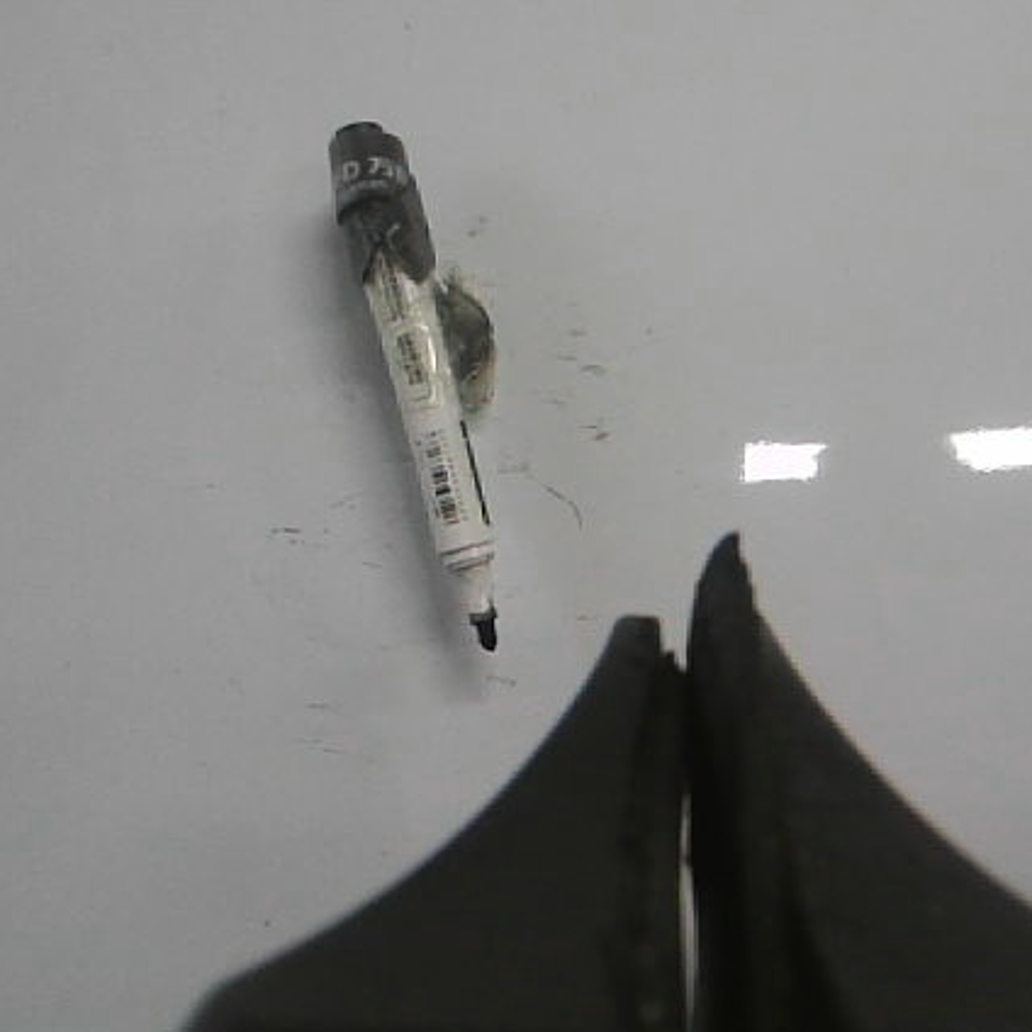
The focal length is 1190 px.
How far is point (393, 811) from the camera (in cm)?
31.6
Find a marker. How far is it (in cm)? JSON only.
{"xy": [383, 220], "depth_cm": 30.0}
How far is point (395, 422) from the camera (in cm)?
32.6
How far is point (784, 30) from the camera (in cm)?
33.8
